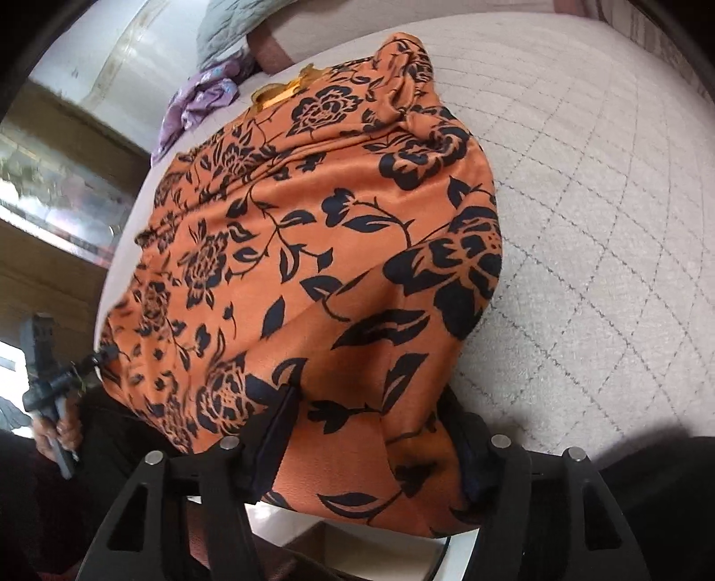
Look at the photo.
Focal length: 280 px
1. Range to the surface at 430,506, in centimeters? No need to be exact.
8 cm.
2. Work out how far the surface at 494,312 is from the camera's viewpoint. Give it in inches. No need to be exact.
5 in.
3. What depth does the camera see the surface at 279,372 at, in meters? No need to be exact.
0.12 m.
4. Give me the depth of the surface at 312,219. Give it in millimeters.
167 mm.
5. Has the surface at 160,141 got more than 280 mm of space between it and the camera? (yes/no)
Yes.
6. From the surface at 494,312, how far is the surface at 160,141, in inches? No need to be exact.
36 in.
